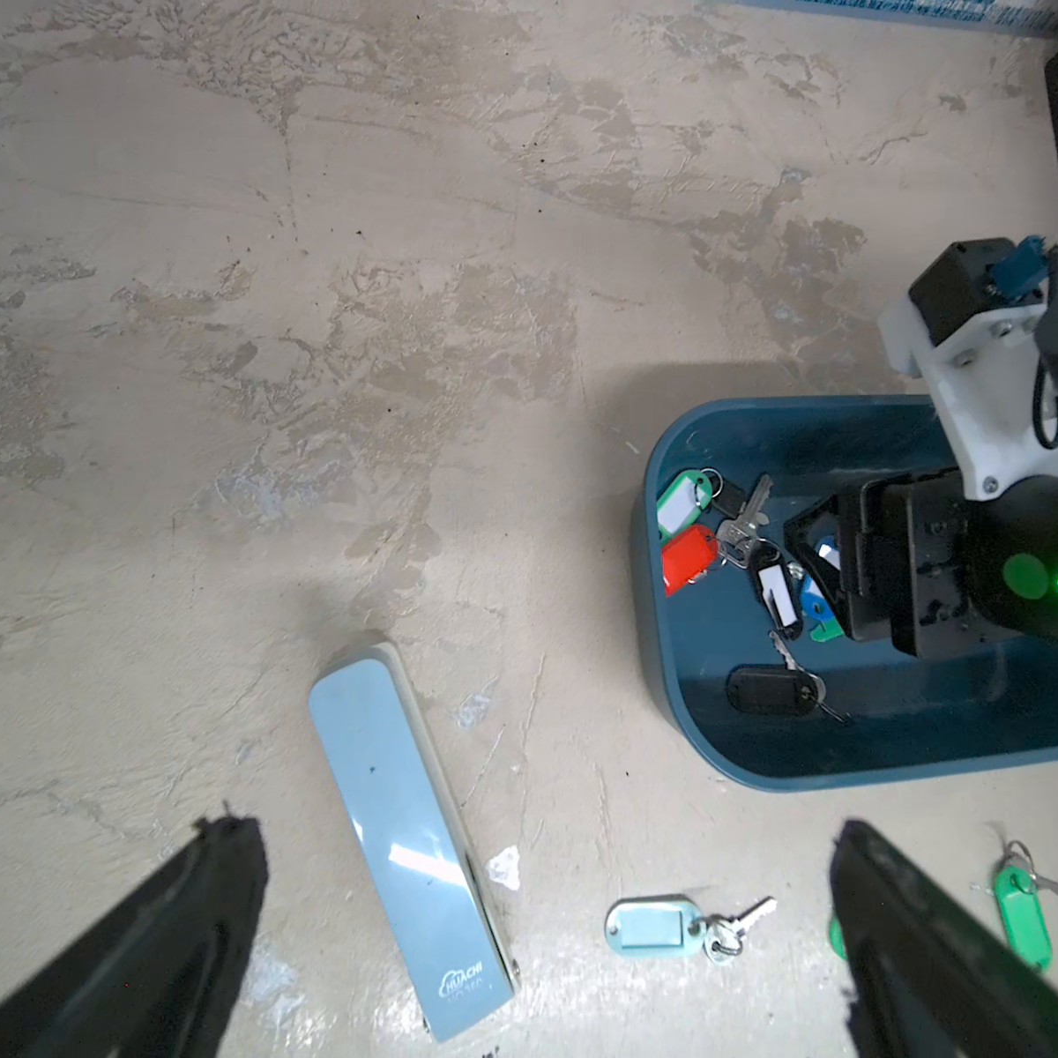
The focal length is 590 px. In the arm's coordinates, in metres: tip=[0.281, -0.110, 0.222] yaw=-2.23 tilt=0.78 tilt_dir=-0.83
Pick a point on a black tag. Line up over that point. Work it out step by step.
Black tag: at (764, 693)
Going straight down, the gripper lands at: (480, 752)
Gap right in the picture ≈ 0.148 m
Gap up in the picture ≈ 0.026 m
Picture right, in the arm's axes = (cos(yaw), sin(yaw)) = (cos(-2.23), sin(-2.23)) = (-0.612, -0.790)
Picture up, in the arm's axes = (-sin(yaw), cos(yaw)) = (0.790, -0.612)
Move = gap right × picture right + gap up × picture up = 0.148 × (-0.612, -0.790) + 0.026 × (0.790, -0.612) = (-0.070, -0.133) m
Target = tip + move = (0.281, -0.110) + (-0.070, -0.133) = (0.211, -0.243) m
Length of the move = √((-0.070)² + (-0.133)²) = 0.150 m
Lined up to begin with (within 0.02 m)? 0.150 ≥ 0.02, so no
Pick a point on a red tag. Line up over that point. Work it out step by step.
Red tag: at (688, 556)
Going straight down, the gripper lands at: (480, 752)
Gap right in the picture ≈ 0.109 m
Gap up in the picture ≈ 0.093 m
Picture right, in the arm's axes = (cos(yaw), sin(yaw)) = (cos(-2.23), sin(-2.23)) = (-0.612, -0.790)
Picture up, in the arm's axes = (-sin(yaw), cos(yaw)) = (0.790, -0.612)
Move = gap right × picture right + gap up × picture up = 0.109 × (-0.612, -0.790) + 0.093 × (0.790, -0.612) = (0.007, -0.143) m
Target = tip + move = (0.281, -0.110) + (0.007, -0.143) = (0.288, -0.253) m
Length of the move = √(0.007² + (-0.143)²) = 0.143 m
Lined up to begin with (within 0.02 m)? 0.143 ≥ 0.02, so no
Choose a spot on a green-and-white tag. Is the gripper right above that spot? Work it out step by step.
Green-and-white tag: at (683, 501)
Going straight down, the gripper lands at: (480, 752)
Gap right in the picture ≈ 0.106 m
Gap up in the picture ≈ 0.121 m
Picture right, in the arm's axes = (cos(yaw), sin(yaw)) = (cos(-2.23), sin(-2.23)) = (-0.612, -0.790)
Picture up, in the arm's axes = (-sin(yaw), cos(yaw)) = (0.790, -0.612)
Move = gap right × picture right + gap up × picture up = 0.106 × (-0.612, -0.790) + 0.121 × (0.790, -0.612) = (0.031, -0.158) m
Target = tip + move = (0.281, -0.110) + (0.031, -0.158) = (0.312, -0.268) m
Length of the move = √(0.031² + (-0.158)²) = 0.161 m
Lined up (within 0.02 m)? 0.161 ≥ 0.02, so no
